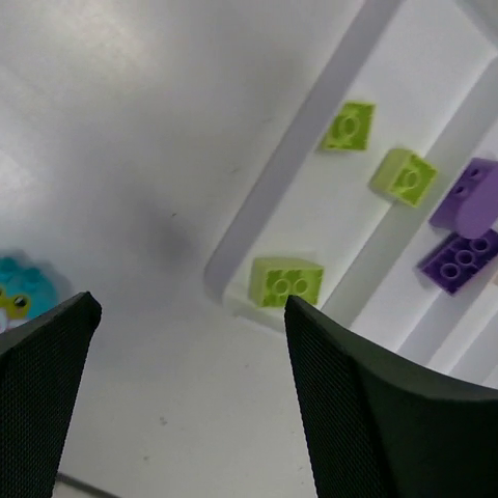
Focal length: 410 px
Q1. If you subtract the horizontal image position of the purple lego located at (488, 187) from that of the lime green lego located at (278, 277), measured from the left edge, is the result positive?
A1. No

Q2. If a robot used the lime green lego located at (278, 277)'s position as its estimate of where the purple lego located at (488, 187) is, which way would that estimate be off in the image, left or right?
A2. Left

